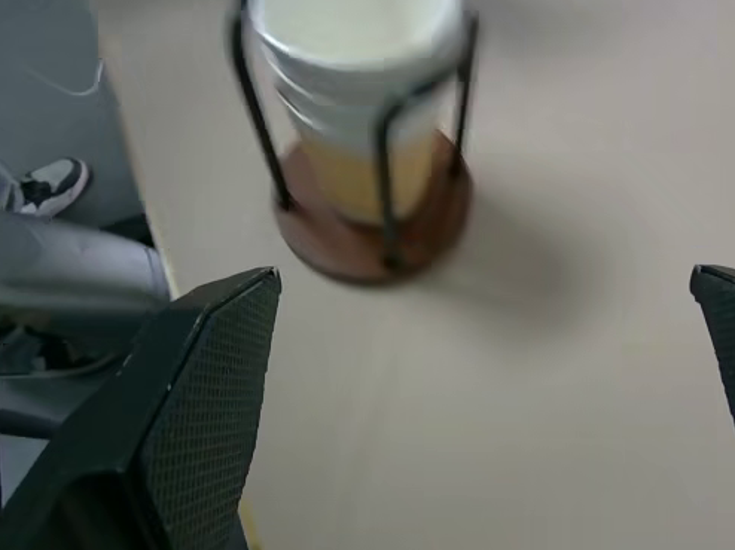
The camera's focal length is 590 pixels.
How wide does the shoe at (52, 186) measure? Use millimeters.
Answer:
134 millimeters.
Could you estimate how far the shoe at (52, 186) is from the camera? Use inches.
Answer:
45.1 inches.
